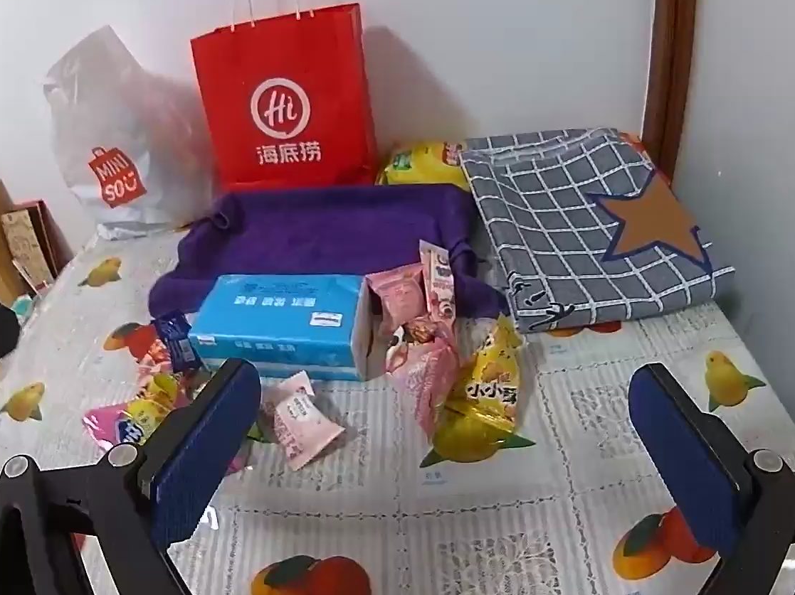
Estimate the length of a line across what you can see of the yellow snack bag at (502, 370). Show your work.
True size ≈ 7.3 cm
Edges: (478, 418), (520, 338)
Apparent size = √((520 - 478)² + (418 - 338)²) = 90 px
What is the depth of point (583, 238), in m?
0.491
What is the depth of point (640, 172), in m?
0.555
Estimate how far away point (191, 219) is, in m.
0.589
